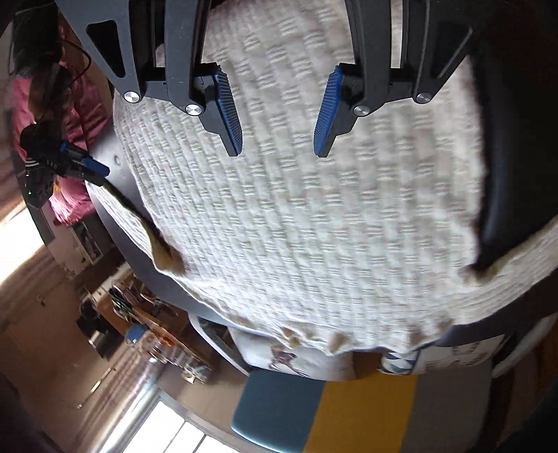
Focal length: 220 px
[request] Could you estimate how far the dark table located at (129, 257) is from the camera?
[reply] 577 millimetres
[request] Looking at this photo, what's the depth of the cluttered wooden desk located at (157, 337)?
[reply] 1149 millimetres
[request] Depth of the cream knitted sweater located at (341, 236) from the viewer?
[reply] 195 millimetres
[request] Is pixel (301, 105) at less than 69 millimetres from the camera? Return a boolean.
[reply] false
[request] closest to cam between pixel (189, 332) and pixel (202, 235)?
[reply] pixel (202, 235)
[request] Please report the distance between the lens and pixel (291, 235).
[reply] 220 millimetres
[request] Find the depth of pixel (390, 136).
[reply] 132 millimetres
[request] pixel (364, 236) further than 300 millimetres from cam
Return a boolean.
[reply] false
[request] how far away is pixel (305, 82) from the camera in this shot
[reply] 132 millimetres
